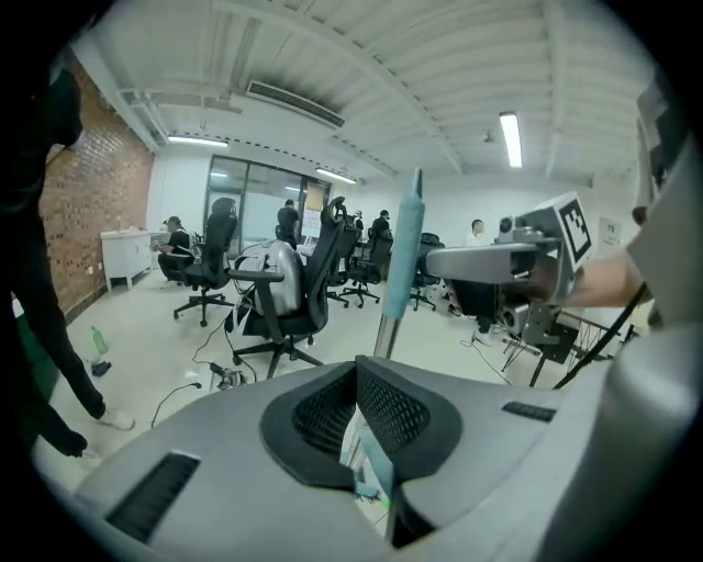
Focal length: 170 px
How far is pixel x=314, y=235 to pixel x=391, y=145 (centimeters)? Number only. 333.5
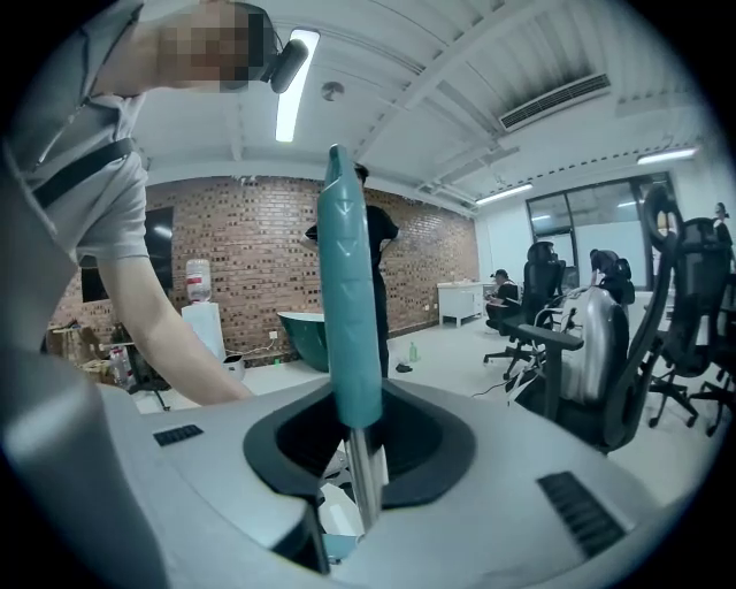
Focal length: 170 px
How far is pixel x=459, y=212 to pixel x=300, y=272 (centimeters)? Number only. 376.6
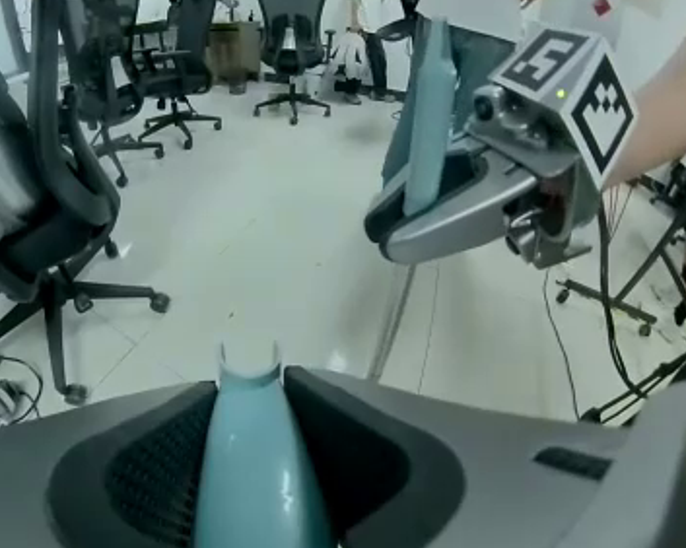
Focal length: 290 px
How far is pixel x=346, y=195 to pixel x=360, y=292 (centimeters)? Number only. 63.4
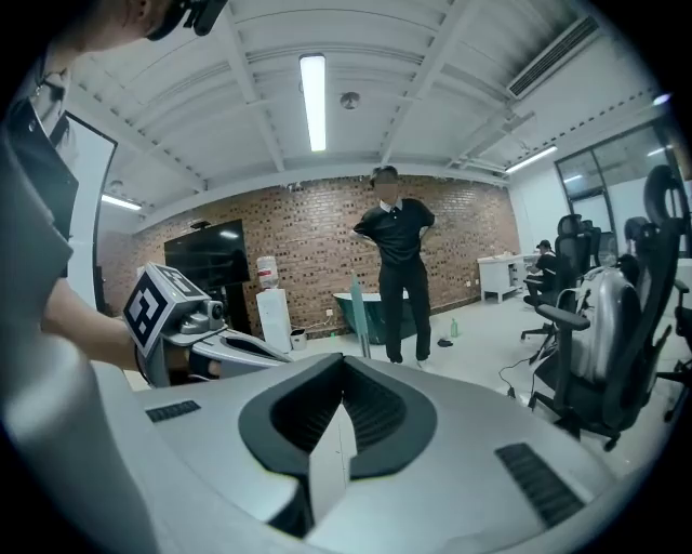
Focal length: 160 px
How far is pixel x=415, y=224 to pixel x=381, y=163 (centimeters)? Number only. 198.1
